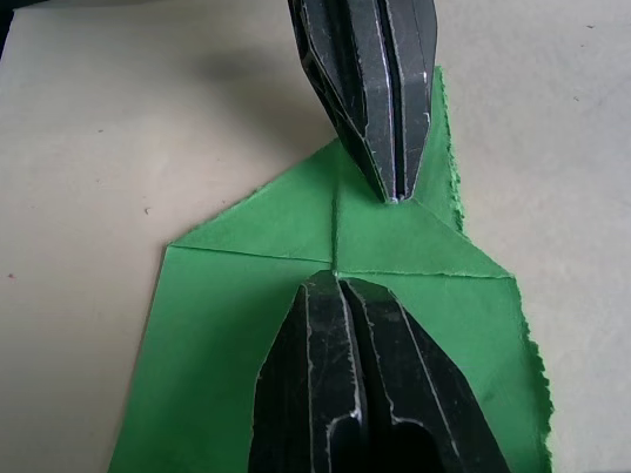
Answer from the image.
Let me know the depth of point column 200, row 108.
About 13.8 cm.
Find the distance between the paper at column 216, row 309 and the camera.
About 10.7 cm.
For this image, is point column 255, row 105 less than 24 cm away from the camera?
Yes.
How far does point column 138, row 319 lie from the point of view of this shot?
About 10.7 cm.
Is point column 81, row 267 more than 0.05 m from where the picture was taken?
Yes.
